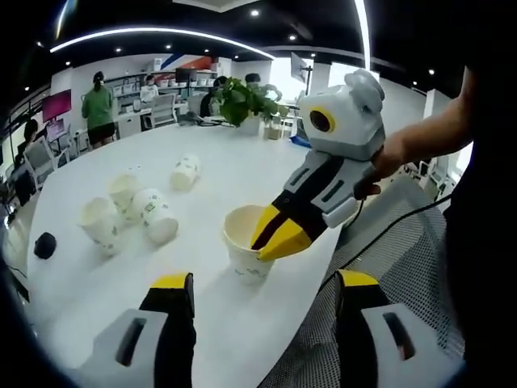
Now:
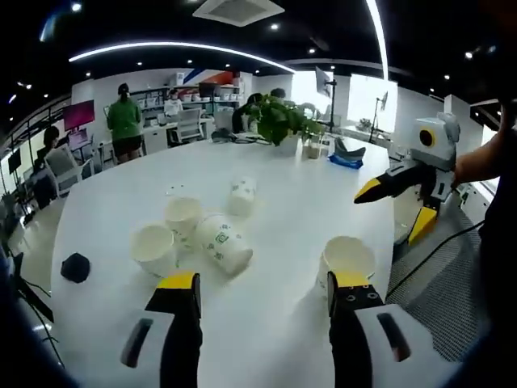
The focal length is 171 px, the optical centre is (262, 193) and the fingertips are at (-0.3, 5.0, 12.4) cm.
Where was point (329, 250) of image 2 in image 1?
[231, 218]
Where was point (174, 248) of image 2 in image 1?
[111, 217]
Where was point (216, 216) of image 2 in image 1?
[151, 188]
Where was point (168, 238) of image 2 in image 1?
[106, 207]
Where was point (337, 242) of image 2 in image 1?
[242, 211]
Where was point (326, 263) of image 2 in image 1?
[224, 231]
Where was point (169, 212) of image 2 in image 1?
[111, 186]
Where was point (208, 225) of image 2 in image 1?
[142, 197]
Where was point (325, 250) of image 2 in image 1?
[227, 219]
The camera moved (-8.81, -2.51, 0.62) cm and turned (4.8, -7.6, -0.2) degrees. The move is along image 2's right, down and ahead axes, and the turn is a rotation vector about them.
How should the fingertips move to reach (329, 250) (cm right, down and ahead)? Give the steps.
In image 1: (231, 218)
Lens distortion: too large to triangulate
Estimated depth ≈ 19.6 cm
Right of the camera ≈ 8.4 cm
Down from the camera ≈ 7.1 cm
Offset = (right, down, depth) - fingertips = (8.4, 7.1, 19.6) - (-0.3, 5.0, 12.4) = (8.7, 2.1, 7.2) cm
Between the fingers? no
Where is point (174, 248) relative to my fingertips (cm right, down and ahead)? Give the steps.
In image 1: (111, 217)
Lens distortion: too large to triangulate
Estimated depth ≈ 20.6 cm
Right of the camera ≈ -12.1 cm
Down from the camera ≈ 7.5 cm
Offset = (right, down, depth) - fingertips = (-12.1, 7.5, 20.6) - (-0.3, 5.0, 12.4) = (-11.8, 2.5, 8.2) cm
Between the fingers? no
